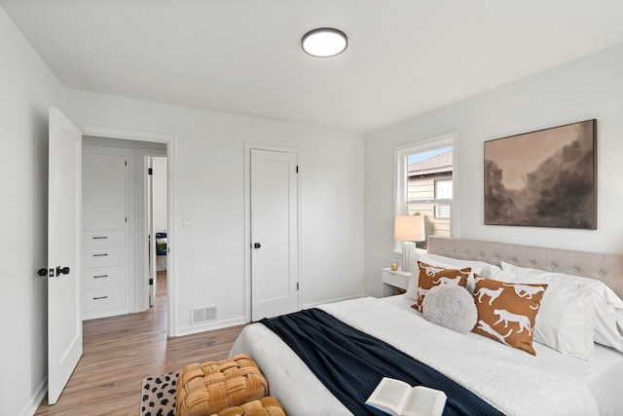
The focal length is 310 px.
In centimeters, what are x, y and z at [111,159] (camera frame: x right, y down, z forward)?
(-258, -63, 395)

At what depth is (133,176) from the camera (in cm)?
407

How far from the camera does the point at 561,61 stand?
7.48 ft

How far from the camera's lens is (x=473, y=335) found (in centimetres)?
199

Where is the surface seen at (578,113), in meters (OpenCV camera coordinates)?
(1.94, -0.68, 2.23)

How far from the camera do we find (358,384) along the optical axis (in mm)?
1450

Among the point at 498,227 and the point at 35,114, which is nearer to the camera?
the point at 35,114

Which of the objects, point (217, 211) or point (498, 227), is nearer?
point (498, 227)

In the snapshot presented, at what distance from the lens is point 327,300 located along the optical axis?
4238 millimetres

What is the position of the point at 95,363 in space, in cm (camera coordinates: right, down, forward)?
(-191, 138, 272)

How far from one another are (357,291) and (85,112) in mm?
3853

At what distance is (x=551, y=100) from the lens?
7.80 ft

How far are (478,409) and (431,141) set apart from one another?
2.71m

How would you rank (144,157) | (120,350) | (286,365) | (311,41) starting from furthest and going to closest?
(144,157) → (120,350) → (311,41) → (286,365)

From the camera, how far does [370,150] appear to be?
4.38 metres

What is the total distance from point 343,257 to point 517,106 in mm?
2681

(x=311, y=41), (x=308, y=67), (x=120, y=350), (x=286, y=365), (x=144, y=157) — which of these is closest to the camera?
(x=286, y=365)

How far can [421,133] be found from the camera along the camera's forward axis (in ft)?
11.6

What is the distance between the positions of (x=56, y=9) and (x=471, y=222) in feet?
11.3

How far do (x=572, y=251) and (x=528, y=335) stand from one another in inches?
32.7

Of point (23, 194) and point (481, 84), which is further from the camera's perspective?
point (481, 84)

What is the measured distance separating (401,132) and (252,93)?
6.31 ft

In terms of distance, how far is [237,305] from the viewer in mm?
3609
